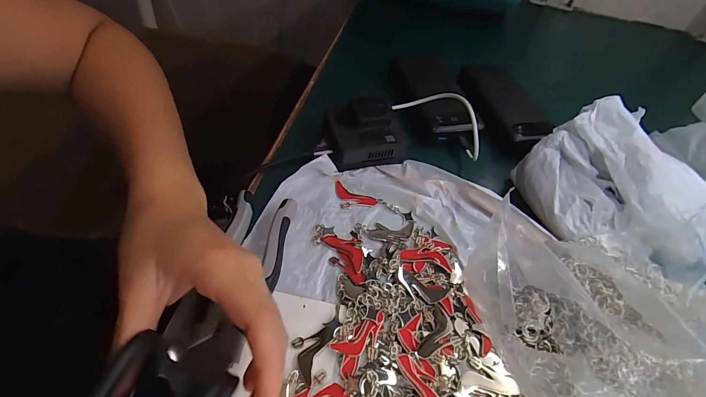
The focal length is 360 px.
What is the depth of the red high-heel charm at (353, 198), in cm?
35.1
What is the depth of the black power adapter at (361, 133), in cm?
37.9
